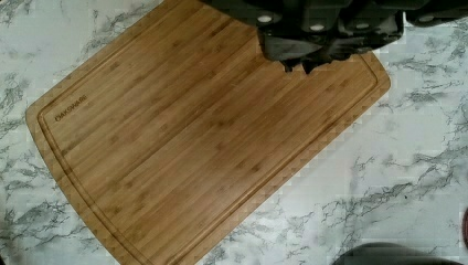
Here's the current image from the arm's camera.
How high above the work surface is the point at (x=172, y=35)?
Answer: around 1.6cm
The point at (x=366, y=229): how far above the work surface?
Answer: around 0.0cm
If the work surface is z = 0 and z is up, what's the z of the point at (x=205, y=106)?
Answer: around 1.5cm
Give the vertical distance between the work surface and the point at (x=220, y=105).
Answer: around 1.5cm
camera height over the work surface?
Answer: around 43.9cm
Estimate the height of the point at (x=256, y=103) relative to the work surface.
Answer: around 1.6cm
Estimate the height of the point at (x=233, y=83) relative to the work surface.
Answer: around 1.6cm
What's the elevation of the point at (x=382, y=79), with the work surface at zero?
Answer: around 1.5cm
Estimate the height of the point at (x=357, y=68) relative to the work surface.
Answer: around 1.8cm
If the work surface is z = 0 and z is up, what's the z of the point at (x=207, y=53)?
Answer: around 1.6cm
